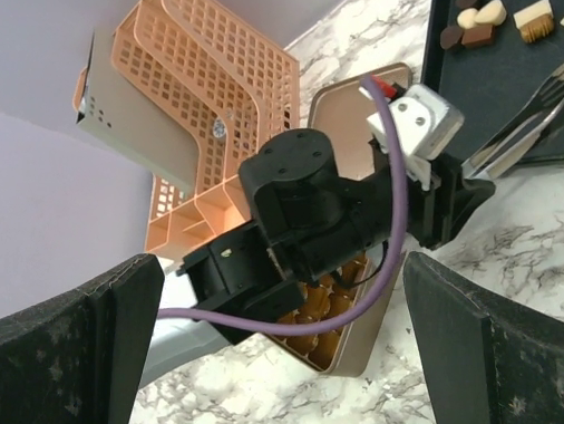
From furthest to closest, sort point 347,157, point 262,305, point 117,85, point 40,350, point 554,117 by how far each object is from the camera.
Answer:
point 117,85
point 347,157
point 554,117
point 262,305
point 40,350

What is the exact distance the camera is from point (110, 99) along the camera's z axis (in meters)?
0.666

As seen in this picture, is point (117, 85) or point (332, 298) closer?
point (332, 298)

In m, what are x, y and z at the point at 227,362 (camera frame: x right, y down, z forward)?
(-0.086, 0.241, 0.706)

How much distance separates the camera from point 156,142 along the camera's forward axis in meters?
0.725

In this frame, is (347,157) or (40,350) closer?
(40,350)

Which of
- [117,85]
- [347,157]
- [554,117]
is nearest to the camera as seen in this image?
[554,117]

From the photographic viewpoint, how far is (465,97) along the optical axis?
521mm

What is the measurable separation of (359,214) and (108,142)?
0.439 meters

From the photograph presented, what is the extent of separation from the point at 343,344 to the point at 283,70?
495mm

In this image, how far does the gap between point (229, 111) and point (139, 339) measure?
0.664m

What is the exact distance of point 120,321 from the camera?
0.384 ft

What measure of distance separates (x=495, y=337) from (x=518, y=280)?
39.3 centimetres

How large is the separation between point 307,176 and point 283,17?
61.2cm

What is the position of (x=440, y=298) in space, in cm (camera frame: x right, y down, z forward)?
(4.0, 2.2, 10.9)

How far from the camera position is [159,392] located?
0.826 m

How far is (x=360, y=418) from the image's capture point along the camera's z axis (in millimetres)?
502

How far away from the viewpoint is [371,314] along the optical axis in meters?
0.503

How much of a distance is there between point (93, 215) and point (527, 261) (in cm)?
92.5

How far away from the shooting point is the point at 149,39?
67.9 centimetres

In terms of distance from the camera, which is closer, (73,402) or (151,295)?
(73,402)

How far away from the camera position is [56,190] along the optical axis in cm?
100.3

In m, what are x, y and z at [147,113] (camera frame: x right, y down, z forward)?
(-0.223, -0.164, 0.733)
